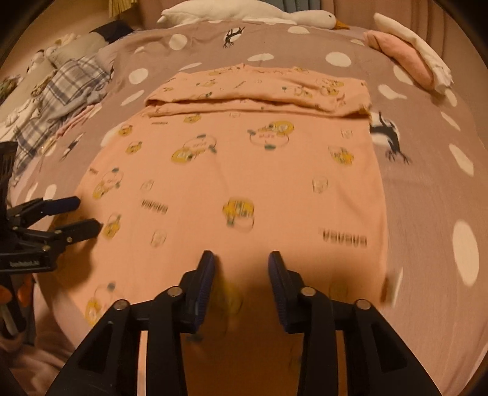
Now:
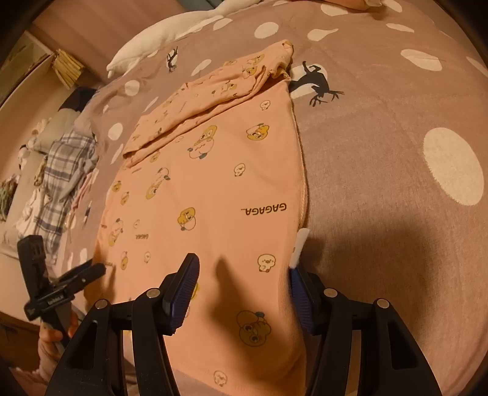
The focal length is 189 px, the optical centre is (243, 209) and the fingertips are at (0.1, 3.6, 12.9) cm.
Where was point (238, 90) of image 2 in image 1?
[319, 102]
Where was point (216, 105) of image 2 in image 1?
[289, 103]
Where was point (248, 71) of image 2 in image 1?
[328, 89]
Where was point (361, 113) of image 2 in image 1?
[424, 188]
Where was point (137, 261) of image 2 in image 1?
[138, 236]
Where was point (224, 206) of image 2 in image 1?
[299, 218]
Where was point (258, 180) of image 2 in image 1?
[343, 205]
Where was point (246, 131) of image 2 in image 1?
[328, 148]
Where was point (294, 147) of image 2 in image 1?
[382, 191]
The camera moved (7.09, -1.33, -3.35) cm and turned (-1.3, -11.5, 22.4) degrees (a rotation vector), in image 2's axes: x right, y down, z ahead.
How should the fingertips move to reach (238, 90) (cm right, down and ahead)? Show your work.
In image 1: (319, 102)
Lens distortion: too large to triangulate
Depth by eye ≈ 19.7 cm
Right of the camera ≈ -0.7 cm
Down from the camera ≈ -14.5 cm
Offset = (right, down, depth) - fingertips = (-0.7, -14.5, 19.7) - (0.1, 3.6, 12.9) = (-0.8, -18.1, 6.8) cm
Between the fingers? no
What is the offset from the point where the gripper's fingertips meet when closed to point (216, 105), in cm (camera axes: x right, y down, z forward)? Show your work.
In image 1: (289, 103)
Lens distortion: noticeable, but triangulation still works here
Without the rotation = (289, 103) rotated by (1.3, 11.5, -22.4) degrees = (283, 74)
Parallax in x = 283 - 216 = 67 px
Pixels from centre = 283 - 243 = 40 px
Depth = (focal length · move right - pixels from centre · move ahead) / parallax = (189 · 7.09 - 40 · (-3.35)) / 67 = (1340.01 - (-134)) / 67 = 1474.01 / 67 = 22.0 cm
Right of the camera ≈ -3.6 cm
Down from the camera ≈ -13.7 cm
Offset = (right, down, depth) - fingertips = (-3.6, -13.7, 22.0) - (0.1, 3.6, 12.9) = (-3.7, -17.3, 9.1) cm
Between the fingers? no
